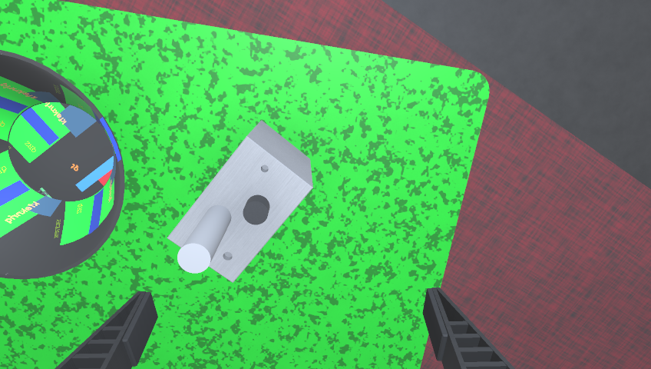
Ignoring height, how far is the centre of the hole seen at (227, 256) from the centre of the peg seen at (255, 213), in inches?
1.3
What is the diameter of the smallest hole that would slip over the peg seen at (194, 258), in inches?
0.5
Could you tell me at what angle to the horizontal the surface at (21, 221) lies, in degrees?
62
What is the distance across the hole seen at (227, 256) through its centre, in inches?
0.2
